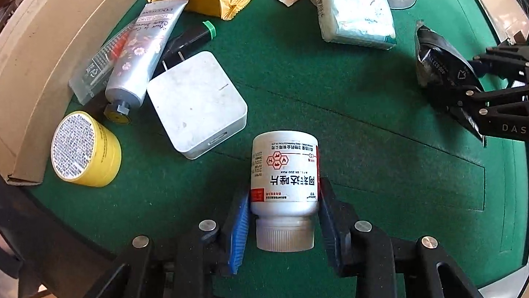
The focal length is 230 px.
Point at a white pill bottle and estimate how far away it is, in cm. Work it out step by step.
Location: (285, 158)
Edge pixels: (250, 190), (318, 191)
Apparent span = √((318 - 250)² + (191 - 190)²) = 68 px
Actual span ≈ 3.2 cm
Depth = focal length · actual span / apparent span = 230 · 3.2 / 68 = 10.8 cm
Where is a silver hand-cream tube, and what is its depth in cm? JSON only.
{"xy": [136, 64], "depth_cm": 11.2}
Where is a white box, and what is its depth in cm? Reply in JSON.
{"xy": [199, 107], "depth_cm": 11.8}
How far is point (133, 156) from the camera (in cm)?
12.4
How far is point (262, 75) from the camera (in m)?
0.158
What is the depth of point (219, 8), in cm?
15.5
